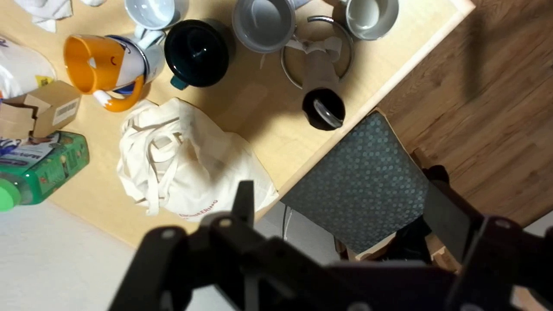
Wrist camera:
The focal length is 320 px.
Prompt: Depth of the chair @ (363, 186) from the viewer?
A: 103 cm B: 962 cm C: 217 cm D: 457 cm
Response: A

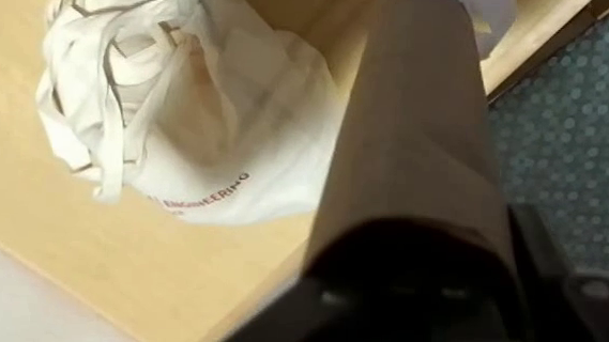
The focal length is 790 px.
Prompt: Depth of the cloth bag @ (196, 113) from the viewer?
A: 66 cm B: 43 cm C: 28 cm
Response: A

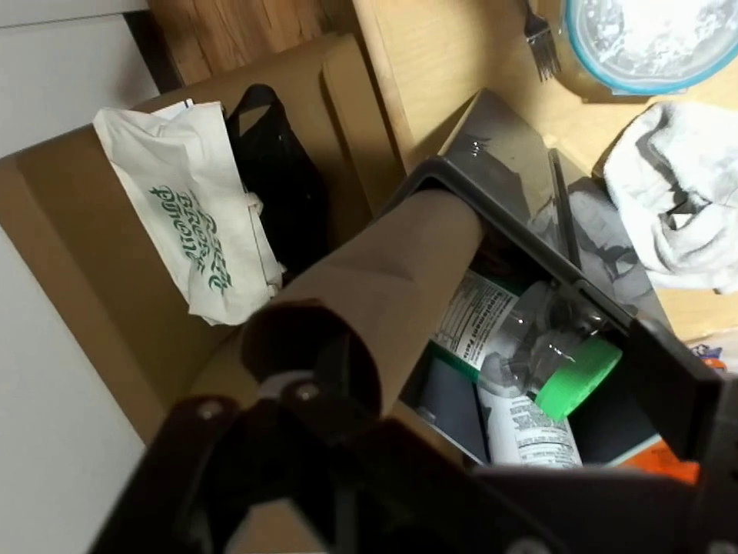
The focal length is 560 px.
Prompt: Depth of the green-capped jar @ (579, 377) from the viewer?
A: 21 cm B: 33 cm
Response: B

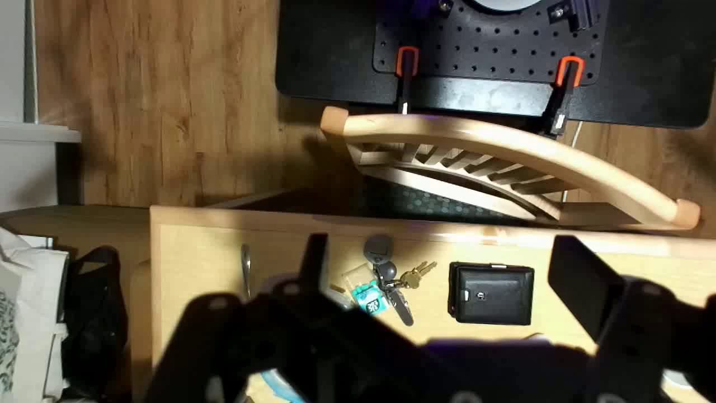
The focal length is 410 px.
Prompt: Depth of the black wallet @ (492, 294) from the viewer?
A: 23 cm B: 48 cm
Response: B

